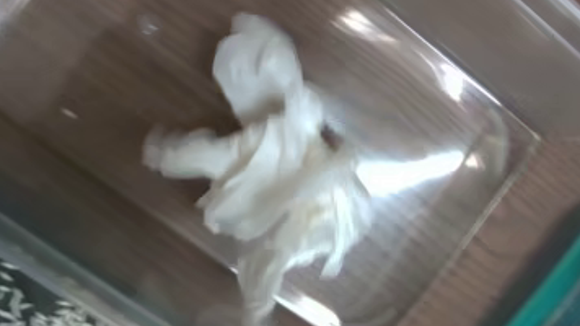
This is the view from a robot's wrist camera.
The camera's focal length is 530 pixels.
**Which is closer: pixel (x=562, y=183), pixel (x=251, y=225)?**
pixel (x=251, y=225)

**I'd like the distance from the camera to pixel (x=209, y=0).**
roughly 26.7 cm

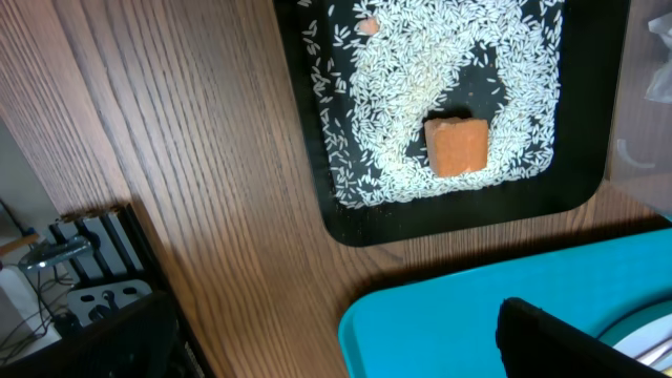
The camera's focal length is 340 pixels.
**Which is closer: pixel (x=163, y=180), pixel (x=549, y=49)?**
pixel (x=549, y=49)

**I'd like the distance from the camera to pixel (x=198, y=117).**
roughly 23.9 cm

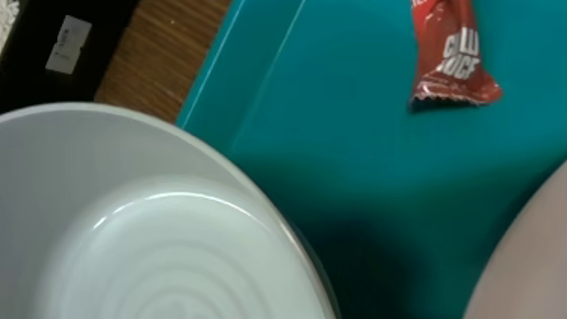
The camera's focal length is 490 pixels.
**Which is closer: pixel (x=233, y=156), pixel (x=387, y=168)?**
pixel (x=387, y=168)

**I'd like the distance from the camera to pixel (x=430, y=71).**
roughly 13.4 cm

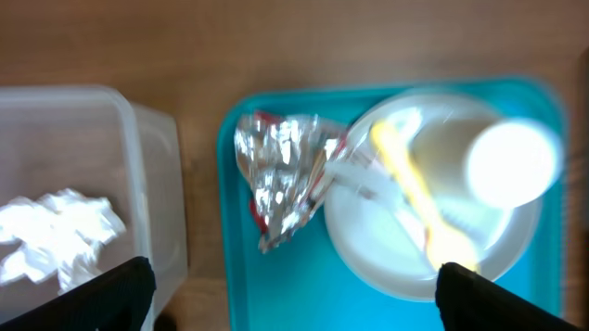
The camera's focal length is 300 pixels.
**I'd like the distance from the camera to pixel (x=81, y=266).**
roughly 26.5 cm

